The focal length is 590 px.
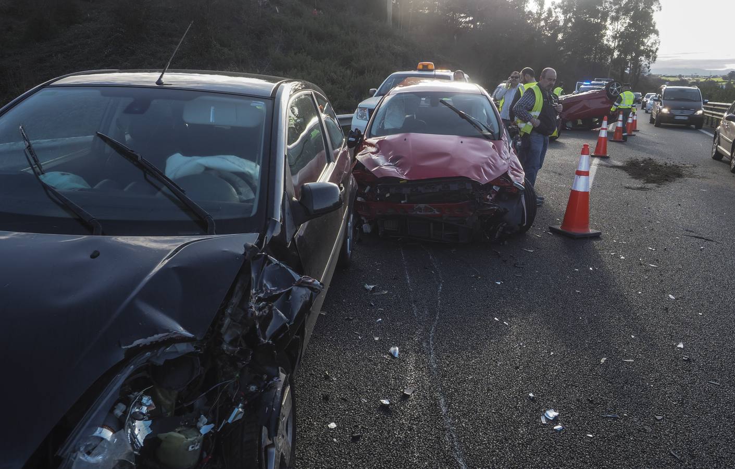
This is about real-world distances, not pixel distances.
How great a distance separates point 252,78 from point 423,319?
7.41 feet

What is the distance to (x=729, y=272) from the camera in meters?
6.02

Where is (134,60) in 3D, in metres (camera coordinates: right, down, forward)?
(-8.72, -6.51, 22.08)

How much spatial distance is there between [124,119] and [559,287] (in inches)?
158

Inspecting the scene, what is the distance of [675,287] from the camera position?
18.3 feet

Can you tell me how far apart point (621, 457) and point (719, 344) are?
1888 millimetres

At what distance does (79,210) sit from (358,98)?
70.2 feet

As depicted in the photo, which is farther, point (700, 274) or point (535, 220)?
point (535, 220)

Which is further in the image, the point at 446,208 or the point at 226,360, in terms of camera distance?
the point at 446,208

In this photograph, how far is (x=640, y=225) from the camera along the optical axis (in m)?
7.96

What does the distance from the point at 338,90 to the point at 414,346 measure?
19.1 metres

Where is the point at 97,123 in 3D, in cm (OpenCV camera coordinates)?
(-161, -66, 352)

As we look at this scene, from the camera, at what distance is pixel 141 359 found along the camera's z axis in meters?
1.90

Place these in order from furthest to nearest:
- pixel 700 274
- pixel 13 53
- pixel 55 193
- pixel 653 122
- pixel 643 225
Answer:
pixel 653 122, pixel 13 53, pixel 643 225, pixel 700 274, pixel 55 193

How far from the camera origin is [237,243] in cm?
258

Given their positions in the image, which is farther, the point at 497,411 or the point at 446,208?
the point at 446,208

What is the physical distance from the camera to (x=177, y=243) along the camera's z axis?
253 cm

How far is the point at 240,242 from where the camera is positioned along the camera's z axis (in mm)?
2592

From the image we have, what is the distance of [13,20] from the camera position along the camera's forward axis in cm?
2383

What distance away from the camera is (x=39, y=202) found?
2.82m

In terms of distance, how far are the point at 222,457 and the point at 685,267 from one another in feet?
18.6

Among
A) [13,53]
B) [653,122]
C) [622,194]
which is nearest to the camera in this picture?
[622,194]

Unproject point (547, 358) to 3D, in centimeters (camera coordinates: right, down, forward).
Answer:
(127, 87, 414)
